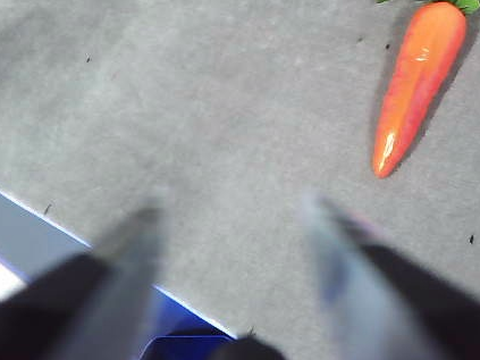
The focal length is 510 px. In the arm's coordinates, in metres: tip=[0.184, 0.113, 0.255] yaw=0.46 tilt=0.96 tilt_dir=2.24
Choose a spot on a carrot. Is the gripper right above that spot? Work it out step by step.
Carrot: pixel (431, 44)
Going straight down, the gripper lands at: (343, 340)
Offset right in the image ≈ 0.089 m
Offset up in the image ≈ 0.190 m
Image right, in the arm's axes = (cos(yaw), sin(yaw)) = (cos(0.46), sin(0.46)) = (0.896, 0.444)
Image up, in the arm's axes = (-sin(yaw), cos(yaw)) = (-0.444, 0.896)
Move = offset right × image right + offset up × image up = 0.089 × (0.896, 0.444) + 0.190 × (-0.444, 0.896) = (-0.005, 0.210) m
New position = tip + move = (0.184, 0.113) + (-0.005, 0.210) = (0.179, 0.323) m
Distance to move = √((-0.005)² + 0.210²) = 0.210 m
Lined up (within 0.02 m)? 0.210 ≥ 0.02, so no
